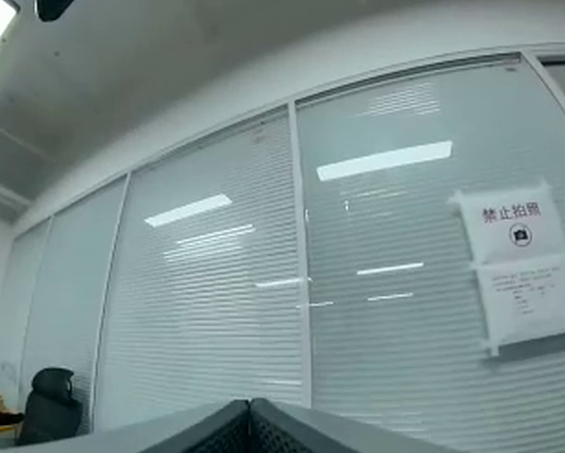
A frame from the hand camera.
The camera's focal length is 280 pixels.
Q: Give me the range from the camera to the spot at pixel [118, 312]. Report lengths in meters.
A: Around 1.111 m.
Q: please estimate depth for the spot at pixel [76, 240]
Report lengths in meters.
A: 1.515 m from the camera.
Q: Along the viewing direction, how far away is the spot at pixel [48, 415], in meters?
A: Somewhere near 0.870 m.
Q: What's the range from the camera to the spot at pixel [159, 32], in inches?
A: About 70.8 in from the camera.
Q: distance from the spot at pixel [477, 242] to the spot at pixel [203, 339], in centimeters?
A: Close to 92.4 cm.
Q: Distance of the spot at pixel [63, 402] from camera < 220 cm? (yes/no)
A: yes
